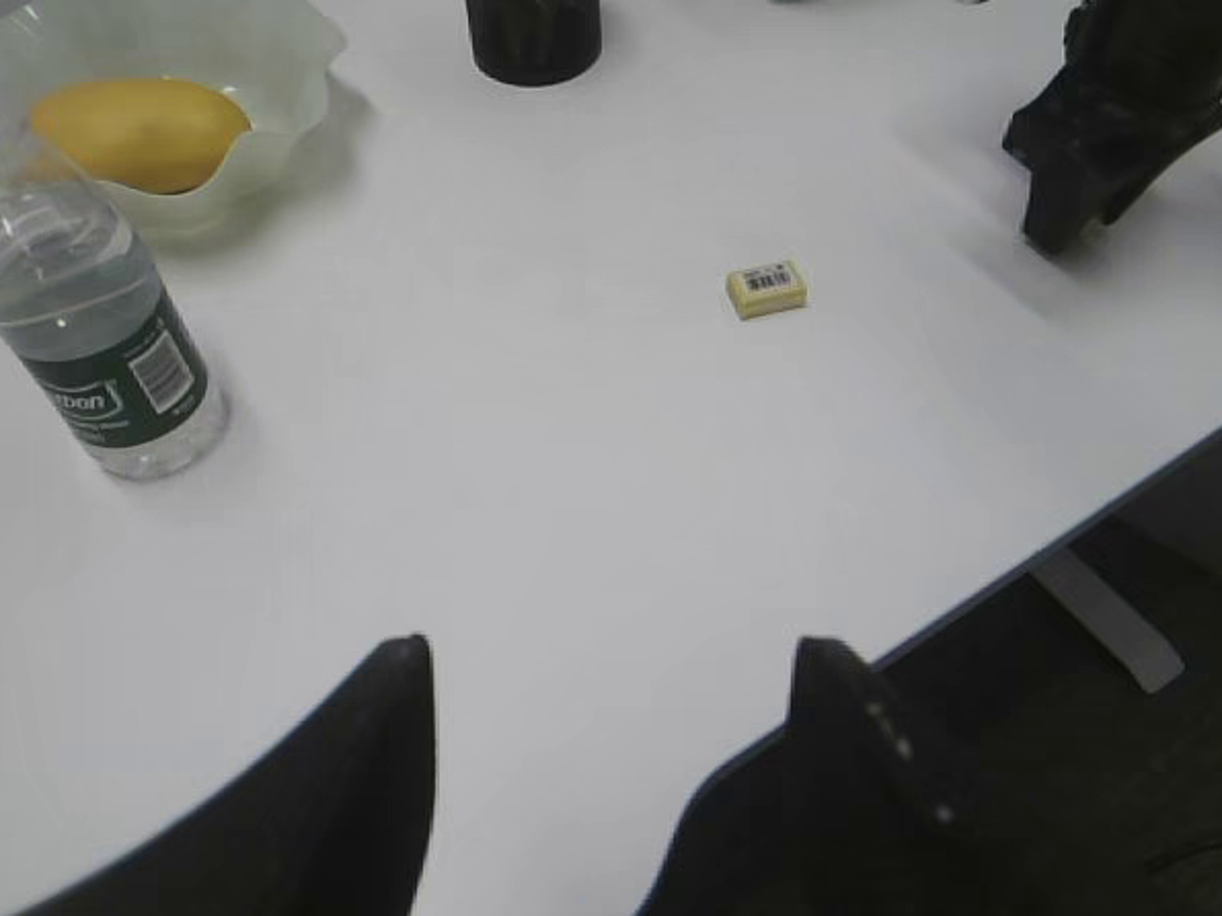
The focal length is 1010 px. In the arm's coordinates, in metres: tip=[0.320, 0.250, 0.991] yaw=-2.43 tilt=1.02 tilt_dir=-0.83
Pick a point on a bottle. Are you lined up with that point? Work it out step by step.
Bottle: pixel (58, 270)
Spot straight below the gripper: below the picture
Error right in the picture ≈ -0.188 m
Error up in the picture ≈ 0.207 m
Picture right, in the arm's axes = (cos(yaw), sin(yaw)) = (cos(-2.43), sin(-2.43)) = (-0.757, -0.653)
Picture up, in the arm's axes = (-sin(yaw), cos(yaw)) = (0.653, -0.757)
Move = error right · picture right + error up · picture up = -0.188 · (-0.757, -0.653) + 0.207 · (0.653, -0.757) = (0.277, -0.034) m
Goal = tip + move = (0.320, 0.250) + (0.277, -0.034) = (0.597, 0.216) m
Distance to move = √(0.277² + (-0.034)²) = 0.279 m
Lined up (within 0.02 m)? 0.279 ≥ 0.02, so no
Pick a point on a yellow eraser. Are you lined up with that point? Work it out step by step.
Yellow eraser: pixel (765, 290)
Spot straight below the gripper: below the picture
Error right in the picture ≈ 0.068 m
Error up in the picture ≈ 0.294 m
Picture right, in the arm's axes = (cos(yaw), sin(yaw)) = (cos(-2.43), sin(-2.43)) = (-0.757, -0.653)
Picture up, in the arm's axes = (-sin(yaw), cos(yaw)) = (0.653, -0.757)
Move = error right · picture right + error up · picture up = 0.068 · (-0.757, -0.653) + 0.294 · (0.653, -0.757) = (0.141, -0.267) m
Goal = tip + move = (0.320, 0.250) + (0.141, -0.267) = (0.461, -0.017) m
Distance to move = √(0.141² + (-0.267)²) = 0.302 m
Lined up (within 0.02 m)? 0.302 ≥ 0.02, so no
